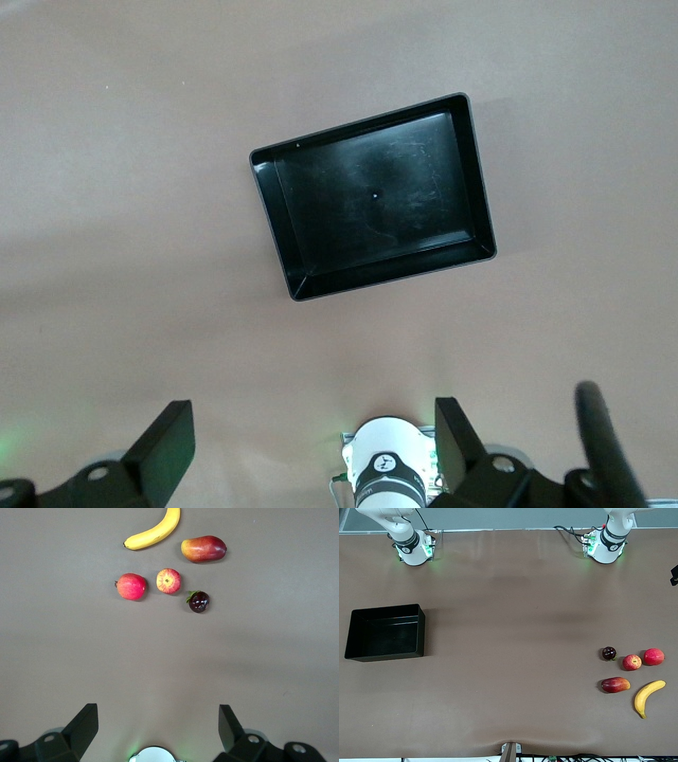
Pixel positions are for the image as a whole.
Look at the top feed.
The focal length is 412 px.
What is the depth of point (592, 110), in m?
0.620
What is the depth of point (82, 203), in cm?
75.5
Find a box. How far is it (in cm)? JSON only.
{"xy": [373, 210], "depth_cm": 69.9}
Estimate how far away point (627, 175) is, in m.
0.637
